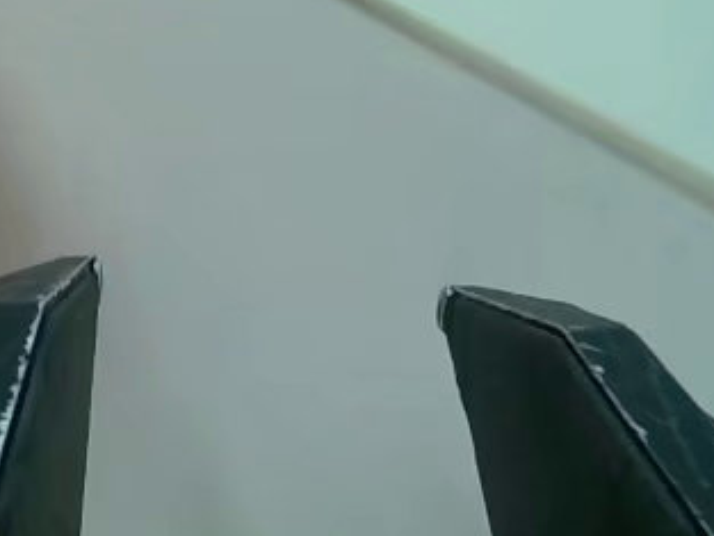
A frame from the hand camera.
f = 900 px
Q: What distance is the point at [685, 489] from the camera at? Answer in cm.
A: 6.7cm
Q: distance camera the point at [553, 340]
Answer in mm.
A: 80mm
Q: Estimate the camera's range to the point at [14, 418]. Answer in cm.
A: 6.2cm
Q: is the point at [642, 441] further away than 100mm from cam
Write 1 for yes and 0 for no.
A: 0
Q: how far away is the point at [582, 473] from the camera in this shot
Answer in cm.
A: 7.5cm
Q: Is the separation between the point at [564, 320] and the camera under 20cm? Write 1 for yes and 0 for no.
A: 1
